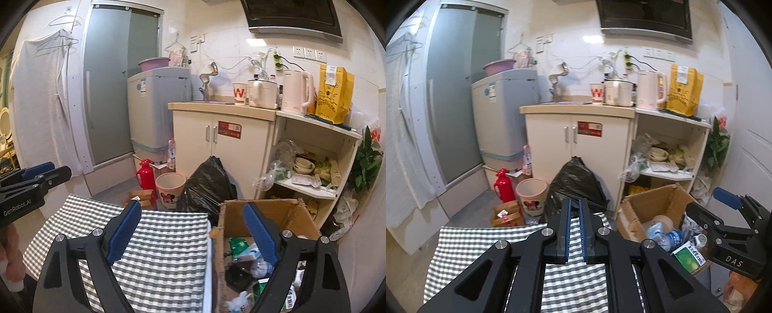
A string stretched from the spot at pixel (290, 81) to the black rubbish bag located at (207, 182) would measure 73.2 centimeters.
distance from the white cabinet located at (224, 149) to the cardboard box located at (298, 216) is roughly 59.9 centimeters
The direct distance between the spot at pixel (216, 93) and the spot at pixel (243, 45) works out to 49.8 centimeters.
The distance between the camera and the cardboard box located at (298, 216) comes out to 30.5 centimeters.
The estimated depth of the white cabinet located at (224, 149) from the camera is 85.3 centimeters.
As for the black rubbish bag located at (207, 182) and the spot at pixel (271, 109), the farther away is the black rubbish bag located at (207, 182).
